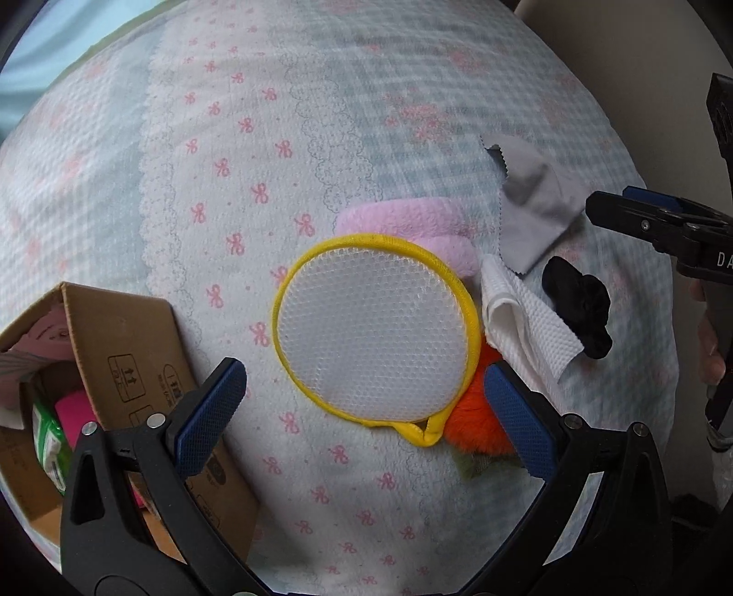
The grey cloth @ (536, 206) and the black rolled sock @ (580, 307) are 87 mm apart.
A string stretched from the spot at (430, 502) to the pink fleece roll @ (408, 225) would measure 196 mm.
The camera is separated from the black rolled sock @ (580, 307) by 159 mm.
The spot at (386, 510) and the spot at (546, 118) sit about 386 mm from each other.
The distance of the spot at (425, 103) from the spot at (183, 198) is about 205 mm.
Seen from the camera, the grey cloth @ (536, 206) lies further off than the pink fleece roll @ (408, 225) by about 48 mm.
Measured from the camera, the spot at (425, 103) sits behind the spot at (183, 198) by 28 mm.
